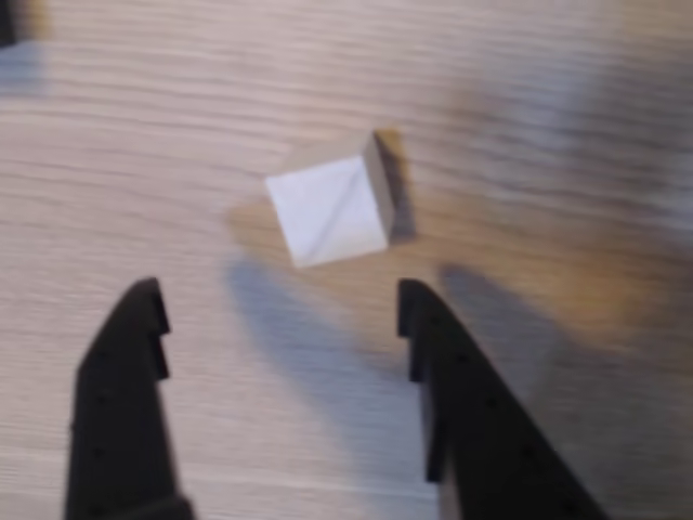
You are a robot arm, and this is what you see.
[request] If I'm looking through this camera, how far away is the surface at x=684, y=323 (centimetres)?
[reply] Roughly 15.0 centimetres.
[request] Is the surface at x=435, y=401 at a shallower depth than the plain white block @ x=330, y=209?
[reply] Yep.
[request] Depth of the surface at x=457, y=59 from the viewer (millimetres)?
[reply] Its depth is about 134 millimetres.
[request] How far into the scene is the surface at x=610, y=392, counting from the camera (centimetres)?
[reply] It's about 16.6 centimetres away.
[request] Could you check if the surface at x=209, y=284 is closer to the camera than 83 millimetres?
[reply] Nope.
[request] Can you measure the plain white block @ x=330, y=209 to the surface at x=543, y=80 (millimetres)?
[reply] They're about 76 millimetres apart.
